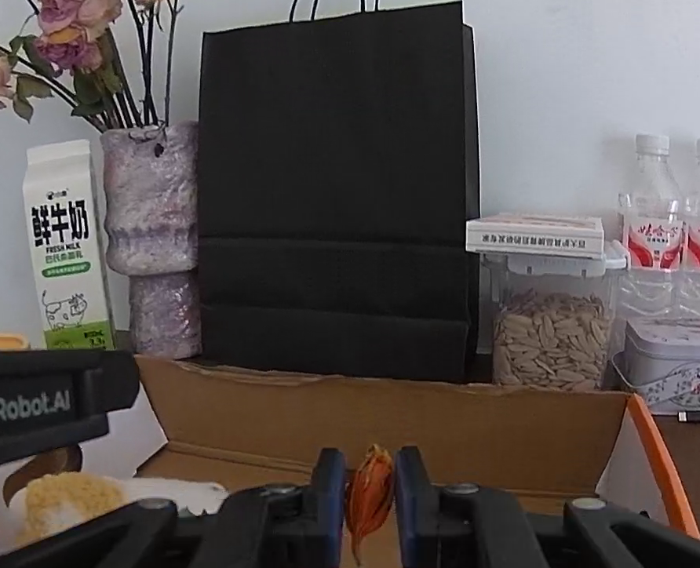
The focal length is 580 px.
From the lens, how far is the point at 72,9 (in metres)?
0.42

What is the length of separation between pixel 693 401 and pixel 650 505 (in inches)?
9.39

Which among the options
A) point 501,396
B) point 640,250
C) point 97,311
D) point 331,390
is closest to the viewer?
point 501,396

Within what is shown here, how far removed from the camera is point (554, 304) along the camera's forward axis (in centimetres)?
45.0

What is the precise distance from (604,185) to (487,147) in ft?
0.39

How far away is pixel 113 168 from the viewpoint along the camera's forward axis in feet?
1.77

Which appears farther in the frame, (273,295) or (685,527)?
(273,295)

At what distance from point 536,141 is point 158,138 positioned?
36.1 cm

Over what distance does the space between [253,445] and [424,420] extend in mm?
118

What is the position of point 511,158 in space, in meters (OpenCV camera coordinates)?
(0.155, -0.124, 0.543)

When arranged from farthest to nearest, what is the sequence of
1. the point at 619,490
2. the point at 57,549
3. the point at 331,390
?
the point at 331,390 > the point at 619,490 > the point at 57,549

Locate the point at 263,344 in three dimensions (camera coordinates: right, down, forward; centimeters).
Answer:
(-8.1, 5.6, 54.1)

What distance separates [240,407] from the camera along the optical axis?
365 mm

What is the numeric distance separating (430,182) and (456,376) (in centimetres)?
16.3

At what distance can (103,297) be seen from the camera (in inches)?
21.77

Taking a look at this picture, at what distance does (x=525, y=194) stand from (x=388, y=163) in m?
0.16

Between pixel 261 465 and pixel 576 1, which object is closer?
pixel 261 465

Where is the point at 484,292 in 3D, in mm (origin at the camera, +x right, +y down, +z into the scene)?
(116, 7, 498)

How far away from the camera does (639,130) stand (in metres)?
0.50

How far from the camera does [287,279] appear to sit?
521 millimetres

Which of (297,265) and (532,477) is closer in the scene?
(532,477)

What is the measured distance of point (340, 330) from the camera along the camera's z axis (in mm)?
512

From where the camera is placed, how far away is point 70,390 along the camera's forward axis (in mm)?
108
